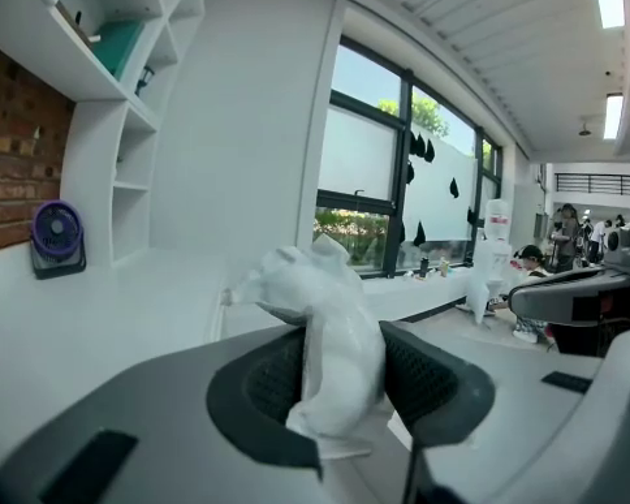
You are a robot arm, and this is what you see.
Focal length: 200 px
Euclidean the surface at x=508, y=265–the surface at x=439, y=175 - 129cm
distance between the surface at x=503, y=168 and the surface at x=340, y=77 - 336cm
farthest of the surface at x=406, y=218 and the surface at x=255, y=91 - the surface at x=406, y=218
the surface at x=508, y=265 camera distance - 153cm
